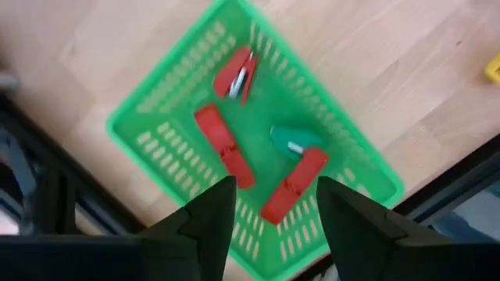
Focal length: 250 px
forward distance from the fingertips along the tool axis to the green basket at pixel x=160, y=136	8 centimetres
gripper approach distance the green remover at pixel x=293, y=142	8 centimetres
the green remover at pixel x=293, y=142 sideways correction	2 centimetres right
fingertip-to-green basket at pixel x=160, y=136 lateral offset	8 centimetres left
